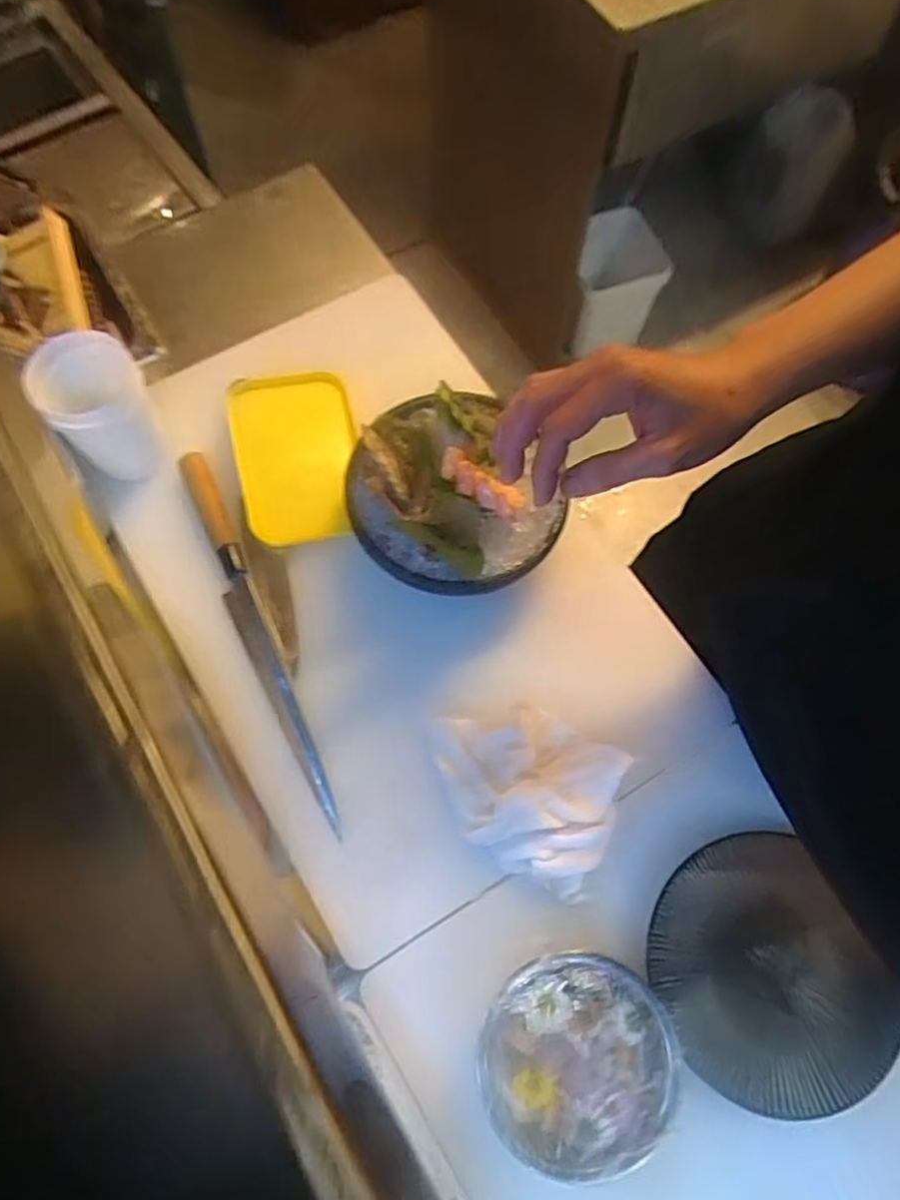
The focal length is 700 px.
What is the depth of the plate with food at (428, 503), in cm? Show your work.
Opposite edges: (390, 409), (507, 585)
Real size ~ 18.1 cm
Apparent size = sqrt((507 - 390)**2 + (585 - 409)**2) = 211 px
Depth = focal length * real size / apparent size = 700 * 18.1 / 211 = 60.0 cm
